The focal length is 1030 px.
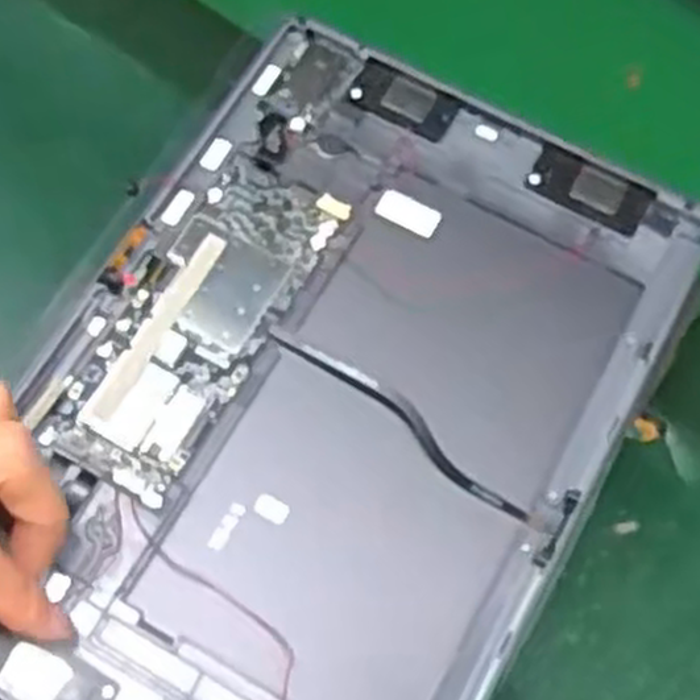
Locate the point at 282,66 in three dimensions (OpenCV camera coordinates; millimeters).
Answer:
(-26, -101, 382)

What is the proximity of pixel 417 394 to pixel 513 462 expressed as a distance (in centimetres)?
3.6

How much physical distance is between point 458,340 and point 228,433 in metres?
0.08

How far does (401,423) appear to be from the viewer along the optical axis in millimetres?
330

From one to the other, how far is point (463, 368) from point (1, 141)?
0.19 metres

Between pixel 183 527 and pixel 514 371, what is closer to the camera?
pixel 183 527

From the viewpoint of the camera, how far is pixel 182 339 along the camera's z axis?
330mm

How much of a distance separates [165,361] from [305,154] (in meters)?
0.09

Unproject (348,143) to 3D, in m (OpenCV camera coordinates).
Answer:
(-0.002, -0.071, 0.373)

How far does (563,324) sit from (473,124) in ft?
0.27

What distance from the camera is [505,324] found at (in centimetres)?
34.4

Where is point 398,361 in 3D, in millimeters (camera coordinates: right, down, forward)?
(14, 4, 335)

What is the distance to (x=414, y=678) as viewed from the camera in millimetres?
297

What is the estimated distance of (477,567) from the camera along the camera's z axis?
31.4cm

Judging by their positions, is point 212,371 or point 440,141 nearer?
point 212,371

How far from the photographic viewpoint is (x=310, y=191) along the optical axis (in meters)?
0.36

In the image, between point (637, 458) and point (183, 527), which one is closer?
point (183, 527)

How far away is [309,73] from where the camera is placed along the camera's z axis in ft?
1.25

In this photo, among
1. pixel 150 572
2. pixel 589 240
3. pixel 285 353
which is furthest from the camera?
pixel 589 240

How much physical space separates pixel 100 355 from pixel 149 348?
0.052 feet

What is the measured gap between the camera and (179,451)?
31.4 centimetres

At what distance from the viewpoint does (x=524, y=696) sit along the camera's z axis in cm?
32.6

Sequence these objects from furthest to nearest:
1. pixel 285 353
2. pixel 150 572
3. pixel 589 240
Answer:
pixel 589 240, pixel 285 353, pixel 150 572
